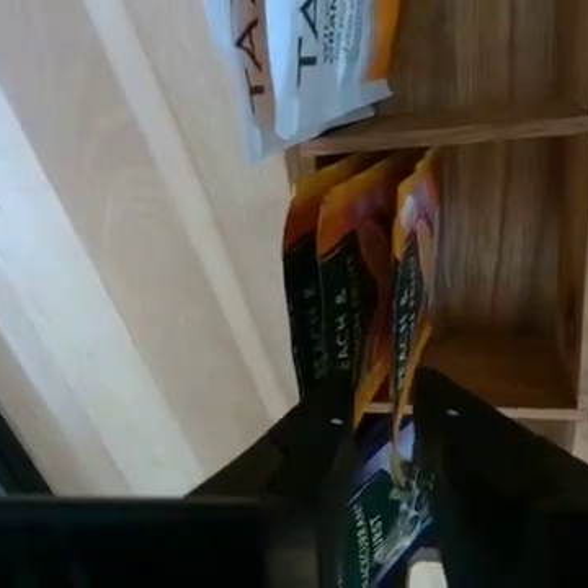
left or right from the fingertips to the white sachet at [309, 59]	left
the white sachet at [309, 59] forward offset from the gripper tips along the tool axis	0.5 cm
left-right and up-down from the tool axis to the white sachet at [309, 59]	left 1.5 cm; up 6.3 cm
